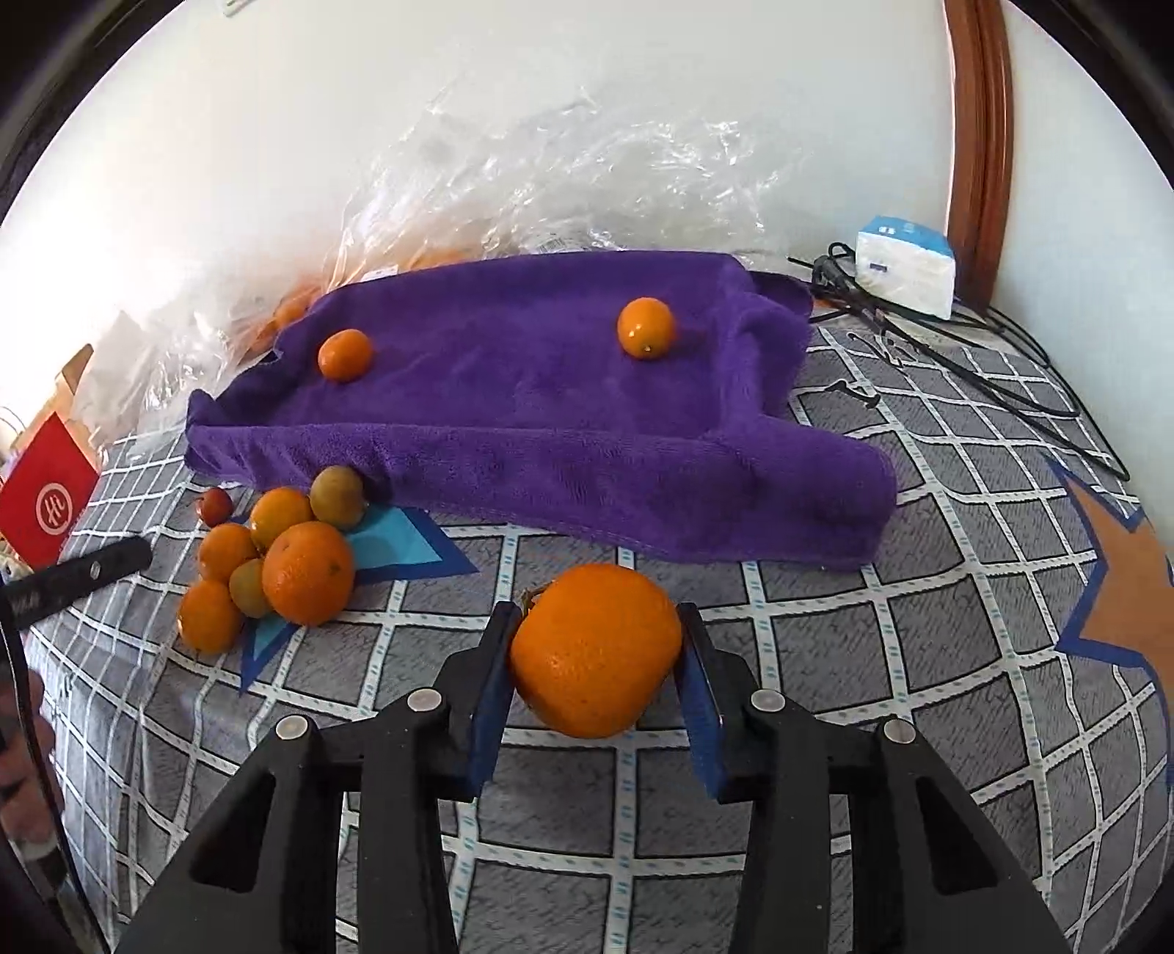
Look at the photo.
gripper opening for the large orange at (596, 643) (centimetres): 3.2
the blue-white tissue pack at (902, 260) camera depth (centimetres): 25.8
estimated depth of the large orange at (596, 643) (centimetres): 9.0
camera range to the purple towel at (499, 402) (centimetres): 21.8
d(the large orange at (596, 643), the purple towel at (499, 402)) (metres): 0.157
